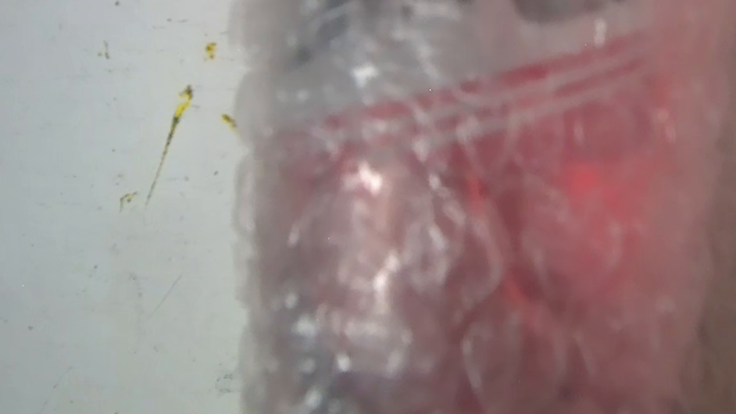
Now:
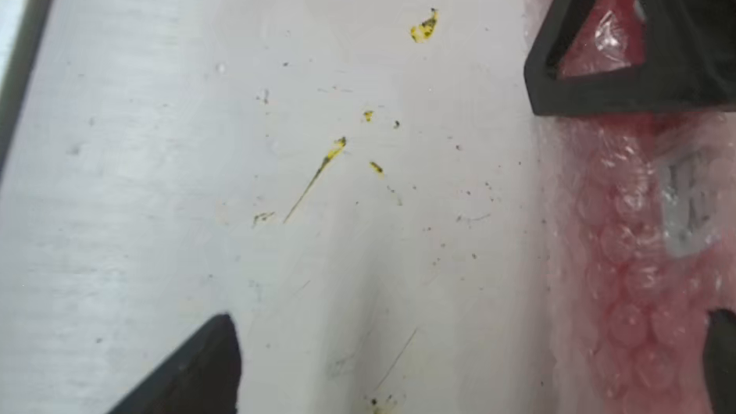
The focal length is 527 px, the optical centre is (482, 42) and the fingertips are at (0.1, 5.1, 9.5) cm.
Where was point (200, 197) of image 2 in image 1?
[71, 179]
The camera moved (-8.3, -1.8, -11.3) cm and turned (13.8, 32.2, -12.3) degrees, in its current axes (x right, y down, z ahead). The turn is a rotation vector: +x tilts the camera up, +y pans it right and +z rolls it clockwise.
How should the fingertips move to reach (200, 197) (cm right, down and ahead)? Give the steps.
In image 1: (71, 179)
Lens distortion: small
Corrected for the turn = (71, 179) rotated by (-13.8, -32.2, 12.3) degrees = (-1328, 346)
Parallax in x = -1328 - 200 = -1528 px
Pixels from centre = -1328 - 482 = -1810 px
Depth = (focal length · move right - pixels from centre · move ahead) / parallax = (527 · (-8.3) - (-1810) · (-11.3)) / (-1528) = (-4374.1 - 20453) / (-1528) = -24827.1 / (-1528) = 16.2 cm
Right of the camera ≈ -8.6 cm
Down from the camera ≈ 4.5 cm
From the fingertips = (right, down, depth) - fingertips = (-8.6, 4.5, 16.2) - (0.1, 5.1, 9.5) = (-8.7, -0.6, 6.7) cm
Would closing now pinch that exact spot? no
